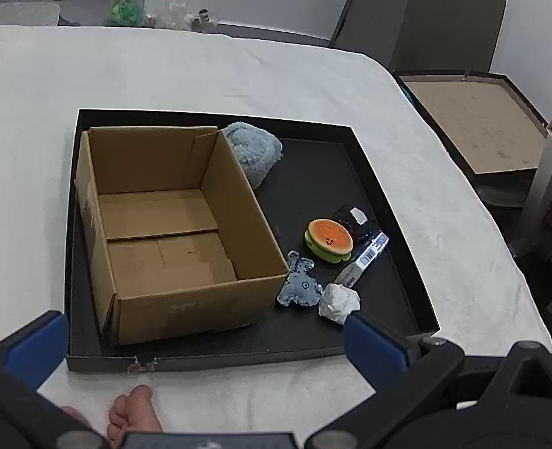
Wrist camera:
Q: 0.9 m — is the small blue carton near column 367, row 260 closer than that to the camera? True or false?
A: true
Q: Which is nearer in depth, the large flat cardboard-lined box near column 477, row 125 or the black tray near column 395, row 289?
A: black tray
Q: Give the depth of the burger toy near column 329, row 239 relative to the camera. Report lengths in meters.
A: 0.495
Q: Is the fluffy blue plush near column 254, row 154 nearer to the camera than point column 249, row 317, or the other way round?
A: point column 249, row 317
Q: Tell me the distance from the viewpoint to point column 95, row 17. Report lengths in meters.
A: 1.538
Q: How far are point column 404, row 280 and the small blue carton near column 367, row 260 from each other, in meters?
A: 0.097
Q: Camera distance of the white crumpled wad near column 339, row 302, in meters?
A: 0.438
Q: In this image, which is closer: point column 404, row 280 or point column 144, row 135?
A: point column 144, row 135
